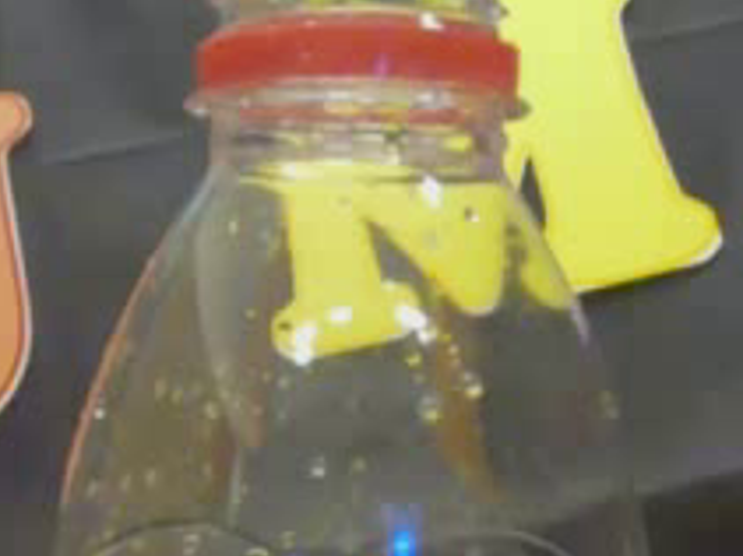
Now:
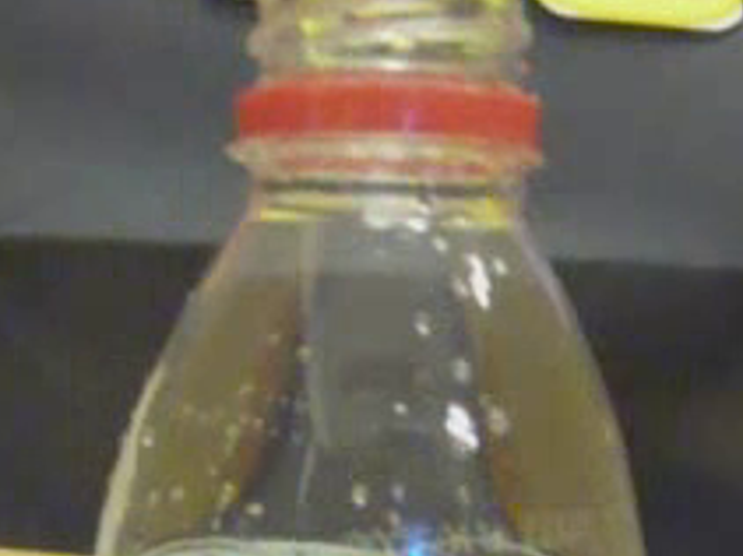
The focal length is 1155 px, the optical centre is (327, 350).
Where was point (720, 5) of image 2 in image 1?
[699, 237]
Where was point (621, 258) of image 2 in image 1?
[661, 481]
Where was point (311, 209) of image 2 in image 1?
moved
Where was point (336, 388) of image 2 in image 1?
moved
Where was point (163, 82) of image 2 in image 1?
hidden
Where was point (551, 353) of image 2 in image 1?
moved
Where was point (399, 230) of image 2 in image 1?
moved
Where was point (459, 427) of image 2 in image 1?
moved
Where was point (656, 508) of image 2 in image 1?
out of view
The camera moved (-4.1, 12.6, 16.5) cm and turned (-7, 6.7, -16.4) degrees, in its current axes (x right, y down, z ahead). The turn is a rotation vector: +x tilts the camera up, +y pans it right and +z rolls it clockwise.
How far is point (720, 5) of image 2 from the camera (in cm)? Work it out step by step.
In image 1: (699, 237)
Lens distortion: too large to triangulate
Depth ≈ 68.4 cm
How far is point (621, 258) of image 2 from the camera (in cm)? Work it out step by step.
In image 1: (661, 481)
Lens distortion: too large to triangulate
Depth ≈ 67.8 cm
